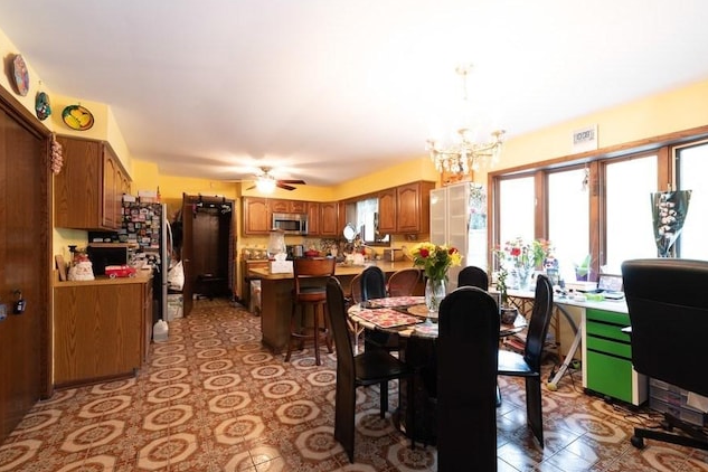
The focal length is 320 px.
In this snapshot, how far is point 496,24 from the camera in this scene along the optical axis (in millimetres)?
1853

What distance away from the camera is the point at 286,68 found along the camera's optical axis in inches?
92.9

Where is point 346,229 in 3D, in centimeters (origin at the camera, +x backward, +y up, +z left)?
(-662, 13, 17)

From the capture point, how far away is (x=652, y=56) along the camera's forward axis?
217 centimetres

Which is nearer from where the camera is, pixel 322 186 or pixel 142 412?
pixel 142 412

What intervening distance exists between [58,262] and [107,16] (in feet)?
6.77

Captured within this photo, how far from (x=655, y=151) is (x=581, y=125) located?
2.16ft

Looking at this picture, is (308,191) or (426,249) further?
(308,191)

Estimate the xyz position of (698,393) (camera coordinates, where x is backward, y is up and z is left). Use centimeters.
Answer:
(-169, -84, -184)

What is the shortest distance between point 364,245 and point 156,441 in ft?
15.3

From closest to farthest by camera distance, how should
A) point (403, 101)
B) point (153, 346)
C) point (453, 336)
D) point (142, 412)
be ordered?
point (453, 336) → point (142, 412) → point (403, 101) → point (153, 346)

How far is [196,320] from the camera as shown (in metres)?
4.93

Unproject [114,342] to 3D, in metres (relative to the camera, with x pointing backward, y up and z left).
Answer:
(-2.78, -0.94, 2.11)

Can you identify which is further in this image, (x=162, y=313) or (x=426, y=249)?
(x=162, y=313)

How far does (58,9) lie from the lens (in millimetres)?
1750

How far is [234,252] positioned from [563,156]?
18.0ft

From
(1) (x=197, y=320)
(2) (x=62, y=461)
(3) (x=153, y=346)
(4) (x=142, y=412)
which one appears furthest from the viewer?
(1) (x=197, y=320)

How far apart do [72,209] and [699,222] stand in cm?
534

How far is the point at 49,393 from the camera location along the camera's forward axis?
8.22ft

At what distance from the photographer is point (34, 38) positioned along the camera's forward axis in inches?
79.0

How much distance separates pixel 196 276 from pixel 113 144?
4069 millimetres

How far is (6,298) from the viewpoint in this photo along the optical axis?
2004 millimetres

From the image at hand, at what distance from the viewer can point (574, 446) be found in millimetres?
1928
